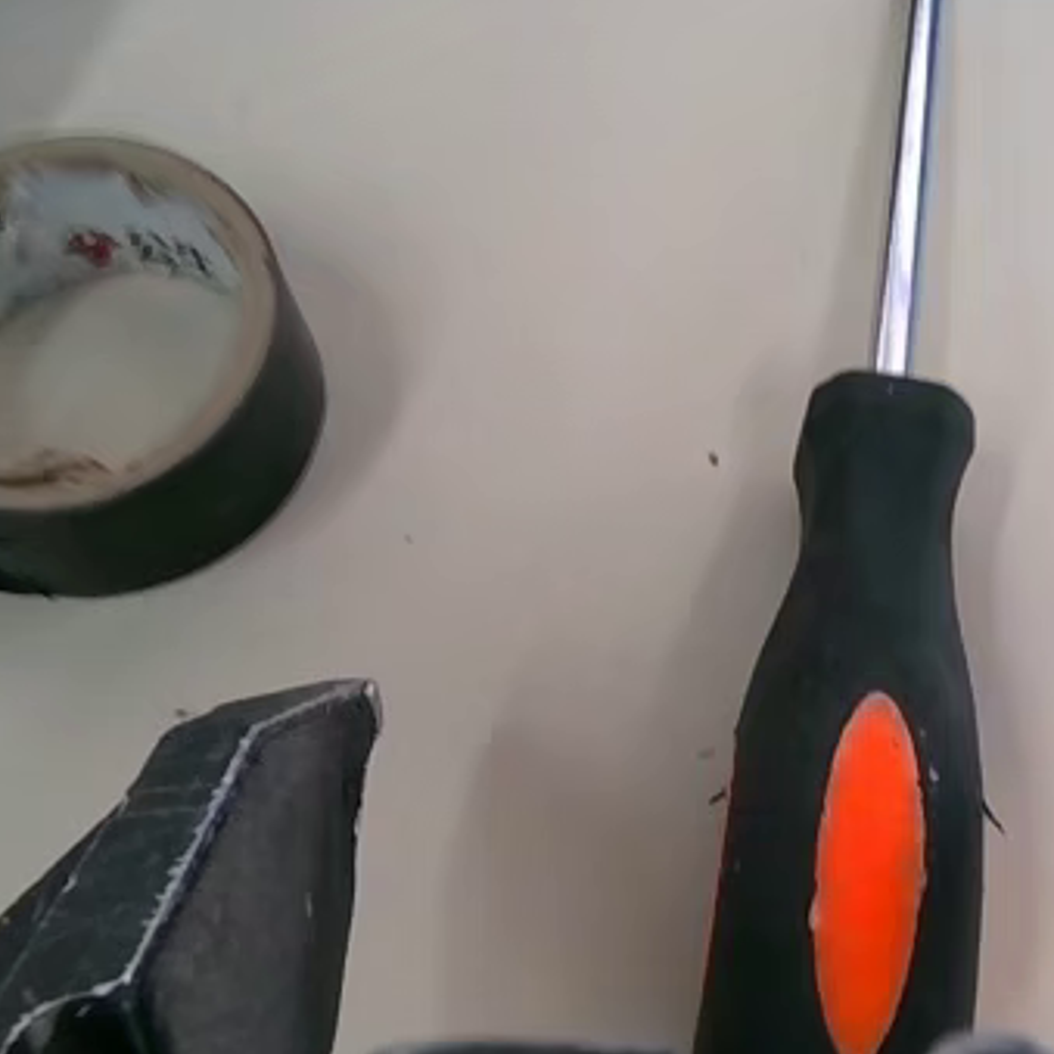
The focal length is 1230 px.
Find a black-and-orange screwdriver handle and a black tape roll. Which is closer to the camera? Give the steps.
Black-and-orange screwdriver handle: pixel (865, 785), depth ≈ 10.9 cm
Black tape roll: pixel (57, 321), depth ≈ 14.8 cm
Compare the depths: 10.9 < 14.8
Answer: black-and-orange screwdriver handle
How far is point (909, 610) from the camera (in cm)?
11.9
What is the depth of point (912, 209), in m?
0.164
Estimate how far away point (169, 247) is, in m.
0.147
